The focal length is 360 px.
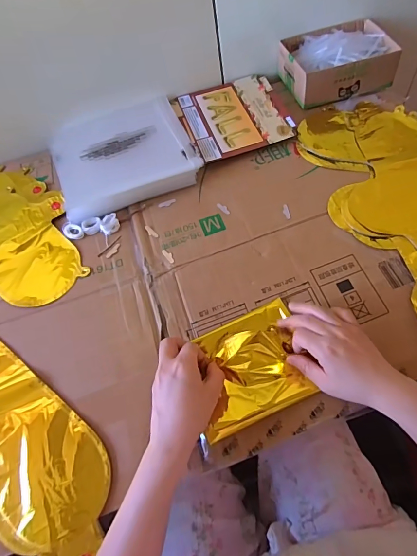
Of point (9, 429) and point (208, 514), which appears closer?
point (9, 429)

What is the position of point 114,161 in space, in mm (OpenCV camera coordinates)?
(-158, -200, 605)

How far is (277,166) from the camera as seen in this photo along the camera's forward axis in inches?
22.51

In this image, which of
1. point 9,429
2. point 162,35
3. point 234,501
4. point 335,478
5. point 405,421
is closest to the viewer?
point 405,421

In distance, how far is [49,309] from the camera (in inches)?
20.12

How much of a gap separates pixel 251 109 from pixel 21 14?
38.5 centimetres

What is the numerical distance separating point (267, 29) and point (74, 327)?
1.986 ft

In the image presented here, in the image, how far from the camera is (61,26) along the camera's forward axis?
561 millimetres

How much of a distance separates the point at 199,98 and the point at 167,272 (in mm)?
373

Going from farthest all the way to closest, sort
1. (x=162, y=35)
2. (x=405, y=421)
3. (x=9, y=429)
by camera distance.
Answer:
1. (x=162, y=35)
2. (x=9, y=429)
3. (x=405, y=421)

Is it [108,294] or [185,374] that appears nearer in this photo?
[185,374]

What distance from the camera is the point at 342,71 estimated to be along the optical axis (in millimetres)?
570

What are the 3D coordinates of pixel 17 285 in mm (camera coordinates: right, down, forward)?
(-265, 6, 529)

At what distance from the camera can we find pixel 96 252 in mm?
542

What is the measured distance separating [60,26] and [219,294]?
19.73 inches

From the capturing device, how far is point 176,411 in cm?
37.2

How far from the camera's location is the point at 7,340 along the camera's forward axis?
0.50m

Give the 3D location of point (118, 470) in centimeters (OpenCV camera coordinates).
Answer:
(-9.1, 19.8, 40.9)

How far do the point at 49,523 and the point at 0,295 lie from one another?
0.938 ft

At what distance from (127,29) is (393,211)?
536 millimetres

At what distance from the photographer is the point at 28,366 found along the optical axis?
0.47 metres

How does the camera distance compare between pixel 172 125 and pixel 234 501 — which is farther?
pixel 172 125

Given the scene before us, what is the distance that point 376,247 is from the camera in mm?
477
